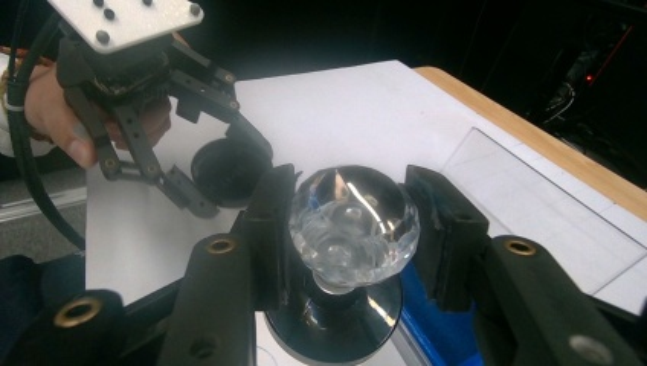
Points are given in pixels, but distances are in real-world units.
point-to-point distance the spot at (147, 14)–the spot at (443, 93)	0.457 meters.
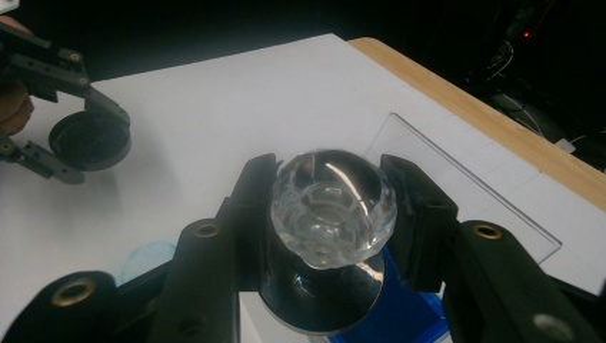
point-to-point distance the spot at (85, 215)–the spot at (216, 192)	0.112 meters.
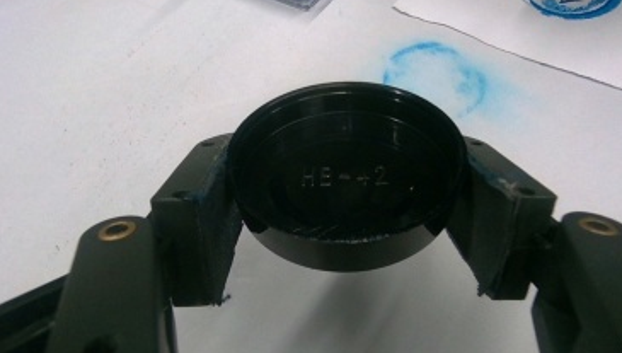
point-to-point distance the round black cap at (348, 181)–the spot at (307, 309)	0.060 meters.
